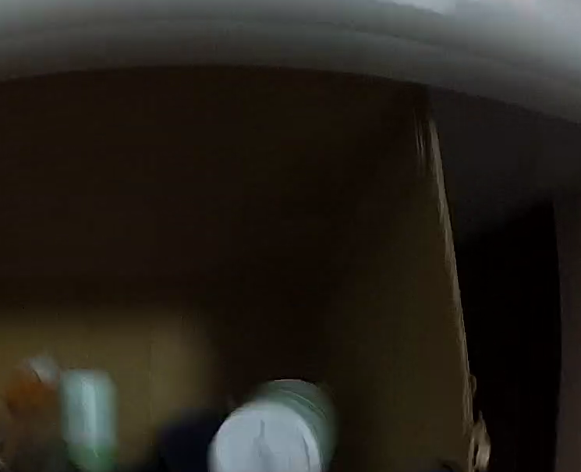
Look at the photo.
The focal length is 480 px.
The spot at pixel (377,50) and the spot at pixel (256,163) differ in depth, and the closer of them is the spot at pixel (377,50).
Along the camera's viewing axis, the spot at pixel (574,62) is 0.119 meters out.
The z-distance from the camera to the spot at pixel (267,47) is 0.112 meters.
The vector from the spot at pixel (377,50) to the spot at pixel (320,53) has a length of 0.015 meters.
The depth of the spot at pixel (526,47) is 0.117 meters.
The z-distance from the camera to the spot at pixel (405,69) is 0.122 meters.
